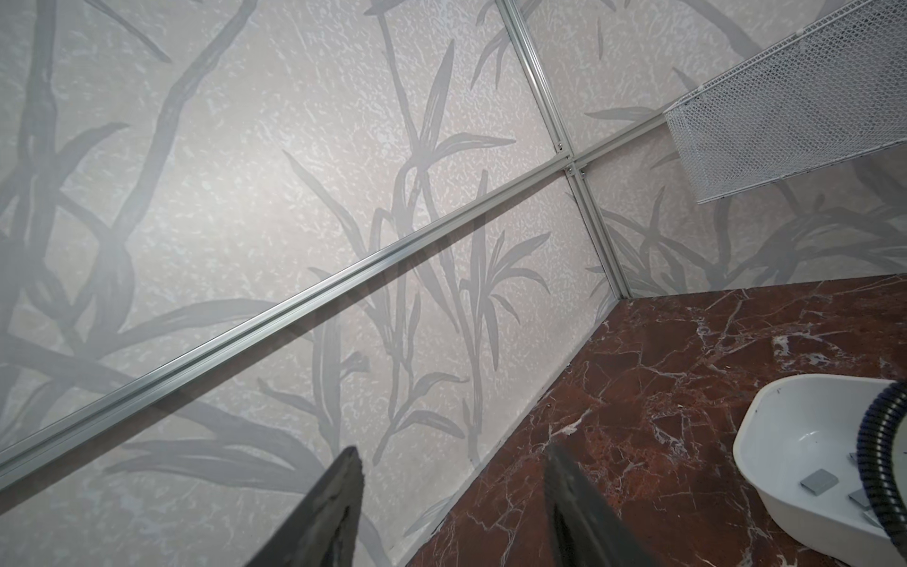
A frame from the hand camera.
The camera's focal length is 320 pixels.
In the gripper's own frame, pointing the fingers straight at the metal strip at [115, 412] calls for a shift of 14 inches left and 7 inches down.
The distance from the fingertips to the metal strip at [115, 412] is 17 inches.
